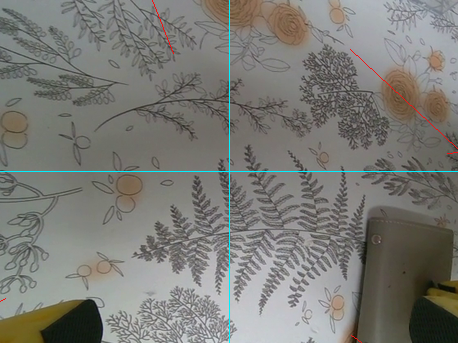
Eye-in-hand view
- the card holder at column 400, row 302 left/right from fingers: right by 102mm
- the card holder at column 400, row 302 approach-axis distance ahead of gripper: 94mm
